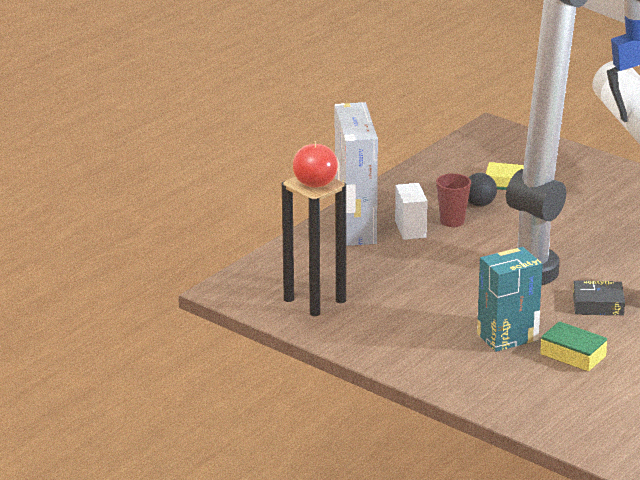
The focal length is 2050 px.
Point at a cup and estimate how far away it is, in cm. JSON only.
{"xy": [453, 198], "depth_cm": 391.6}
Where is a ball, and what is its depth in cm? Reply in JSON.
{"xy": [482, 189], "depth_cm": 398.5}
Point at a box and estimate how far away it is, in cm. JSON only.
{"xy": [598, 298], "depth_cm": 366.4}
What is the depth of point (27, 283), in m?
5.427
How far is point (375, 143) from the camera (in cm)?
379.4
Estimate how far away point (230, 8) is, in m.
7.038
